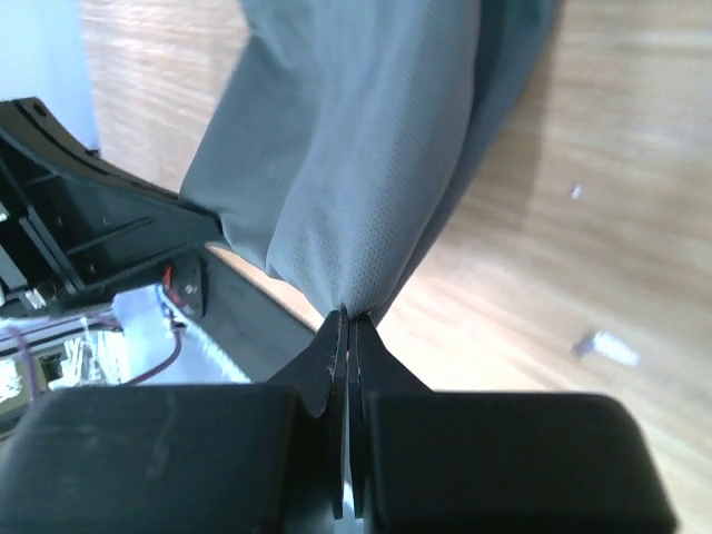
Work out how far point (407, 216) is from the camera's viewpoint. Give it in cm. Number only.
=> 14.7
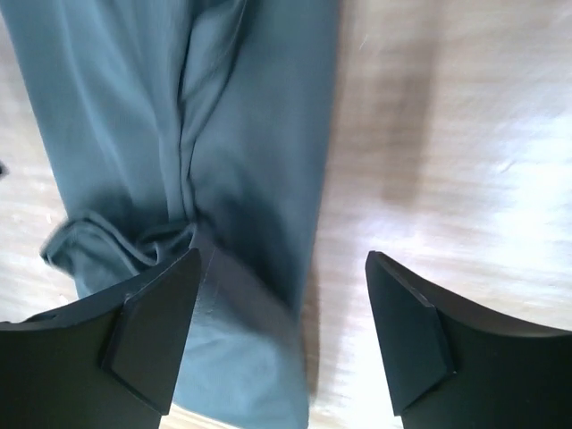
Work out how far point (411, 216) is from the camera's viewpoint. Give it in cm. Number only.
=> 17.4
